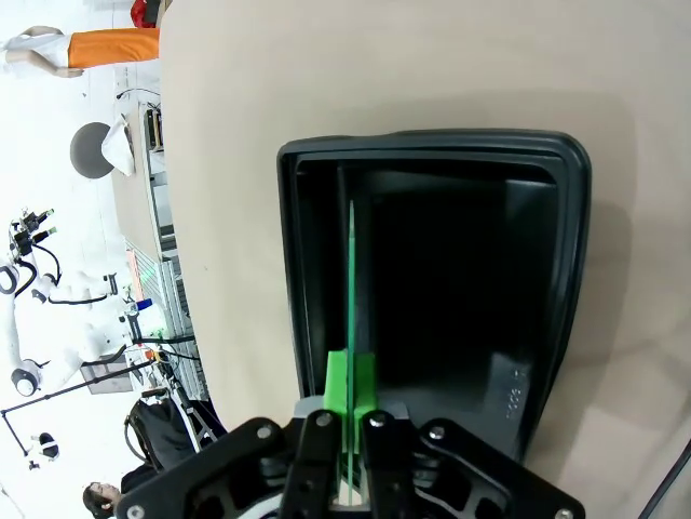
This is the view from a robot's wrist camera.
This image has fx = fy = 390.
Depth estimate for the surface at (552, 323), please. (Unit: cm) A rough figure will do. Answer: The depth of the surface at (552, 323) is 10 cm.
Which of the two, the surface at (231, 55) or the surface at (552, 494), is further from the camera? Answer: When the surface at (231, 55) and the surface at (552, 494) are compared by camera distance, the farther is the surface at (231, 55).
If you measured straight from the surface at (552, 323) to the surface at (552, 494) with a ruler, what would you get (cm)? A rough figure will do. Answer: The surface at (552, 323) and the surface at (552, 494) sit about 5 cm from each other.
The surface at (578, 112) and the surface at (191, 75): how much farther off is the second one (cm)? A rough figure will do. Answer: From the camera, the surface at (191, 75) is more distant than the surface at (578, 112) by 23 cm.
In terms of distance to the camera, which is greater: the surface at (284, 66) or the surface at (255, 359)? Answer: Of the surface at (284, 66) and the surface at (255, 359), the more distant from the viewpoint is the surface at (255, 359).
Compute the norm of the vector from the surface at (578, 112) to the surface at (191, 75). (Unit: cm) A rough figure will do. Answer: As the crow flies, the surface at (578, 112) to the surface at (191, 75) is 35 cm.
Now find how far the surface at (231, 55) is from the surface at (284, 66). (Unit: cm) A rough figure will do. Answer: The straight-line distance between the surface at (284, 66) and the surface at (231, 55) is 8 cm.
